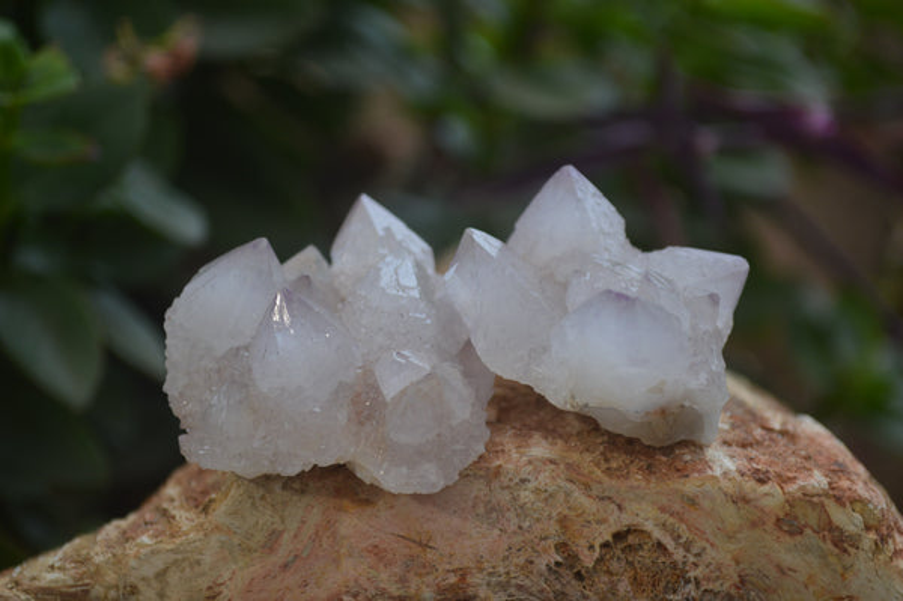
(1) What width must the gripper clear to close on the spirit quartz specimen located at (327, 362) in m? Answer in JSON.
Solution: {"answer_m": 0.060}
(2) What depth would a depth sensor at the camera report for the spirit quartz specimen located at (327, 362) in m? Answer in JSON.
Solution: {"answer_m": 0.275}
